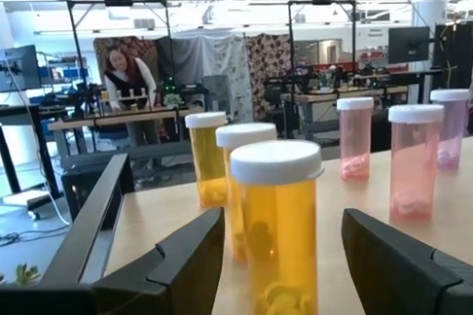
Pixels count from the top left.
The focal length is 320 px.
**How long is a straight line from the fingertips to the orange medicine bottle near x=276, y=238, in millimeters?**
15 millimeters.

